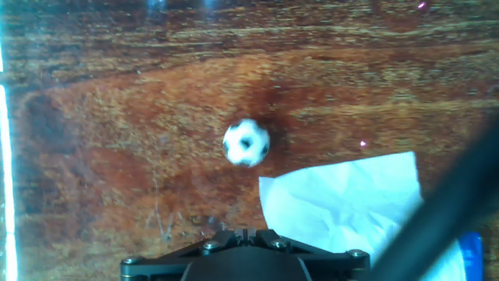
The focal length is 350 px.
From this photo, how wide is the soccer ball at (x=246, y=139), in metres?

~0.036 metres

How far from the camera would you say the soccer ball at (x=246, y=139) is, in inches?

~10.5 inches

